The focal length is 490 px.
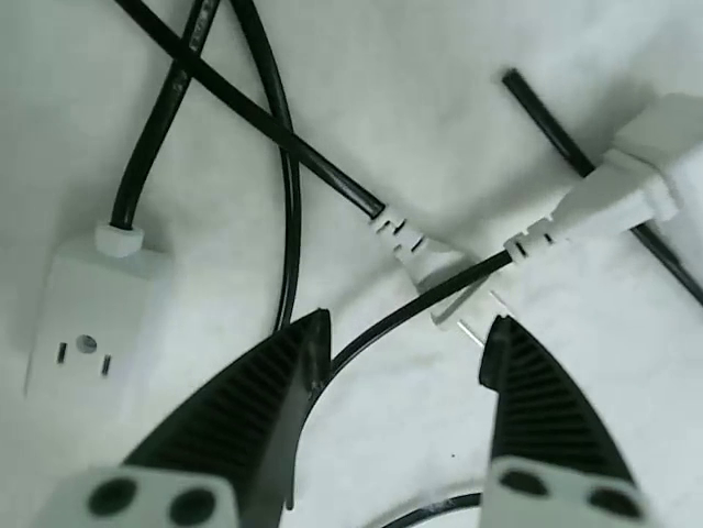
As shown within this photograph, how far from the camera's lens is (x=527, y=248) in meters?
0.14

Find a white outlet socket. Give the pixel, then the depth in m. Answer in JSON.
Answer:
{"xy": [87, 319], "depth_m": 0.128}

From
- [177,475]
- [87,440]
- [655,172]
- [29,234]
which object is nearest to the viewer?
[177,475]

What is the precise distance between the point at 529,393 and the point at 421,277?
0.185 ft

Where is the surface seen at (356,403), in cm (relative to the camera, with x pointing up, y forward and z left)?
(-4.7, 16.7, 0.1)

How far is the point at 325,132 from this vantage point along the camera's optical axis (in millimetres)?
135

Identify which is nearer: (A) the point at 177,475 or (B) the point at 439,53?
(A) the point at 177,475

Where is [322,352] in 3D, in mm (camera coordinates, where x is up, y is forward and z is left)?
(-21, 118, 9)

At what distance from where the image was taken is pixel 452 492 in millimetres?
183

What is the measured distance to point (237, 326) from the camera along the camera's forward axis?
15.4 centimetres

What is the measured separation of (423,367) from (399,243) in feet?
0.15

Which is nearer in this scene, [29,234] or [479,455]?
[29,234]

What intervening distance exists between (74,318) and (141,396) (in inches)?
1.77

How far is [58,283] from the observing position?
12.5 cm

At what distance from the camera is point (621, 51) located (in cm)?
13.1

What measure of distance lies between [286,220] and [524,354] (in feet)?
0.24

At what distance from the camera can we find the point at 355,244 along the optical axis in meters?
0.15

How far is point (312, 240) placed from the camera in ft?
0.48
